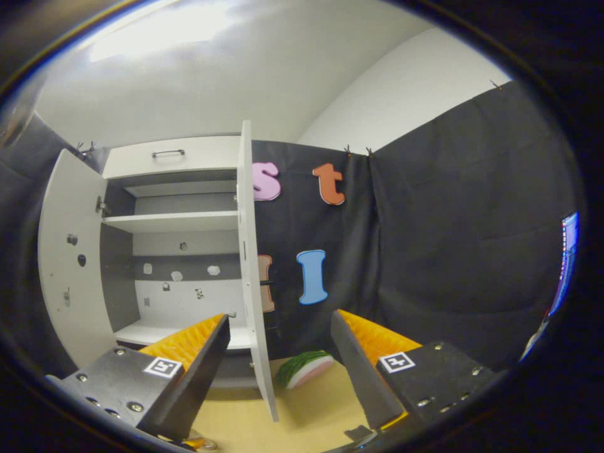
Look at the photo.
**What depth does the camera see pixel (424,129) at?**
87.3cm

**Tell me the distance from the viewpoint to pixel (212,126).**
203.7cm

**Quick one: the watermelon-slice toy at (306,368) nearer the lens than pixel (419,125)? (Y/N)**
Y

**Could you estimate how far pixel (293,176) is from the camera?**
103.2cm

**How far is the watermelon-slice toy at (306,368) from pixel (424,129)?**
145.0cm

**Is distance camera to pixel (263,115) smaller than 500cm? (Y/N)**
Y

